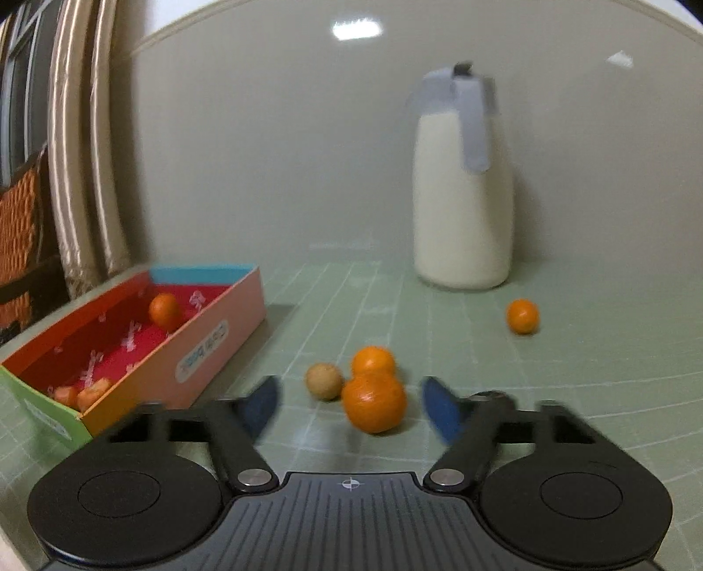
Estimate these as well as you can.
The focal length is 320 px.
estimated 3D distance, the spot at column 235, row 234 to the spot at column 295, row 408 = 460 millimeters
deeper object, the spot at column 441, row 550 vs the spot at column 295, row 408 = The spot at column 295, row 408
camera-to-spot at column 235, row 234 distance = 587 millimeters
spatial distance the spot at column 317, row 335 to the spot at column 441, row 550 = 272 millimeters
distance camera to the spot at column 317, row 335 = 306 millimeters
the spot at column 209, row 278 z distance from camera = 340 millimeters
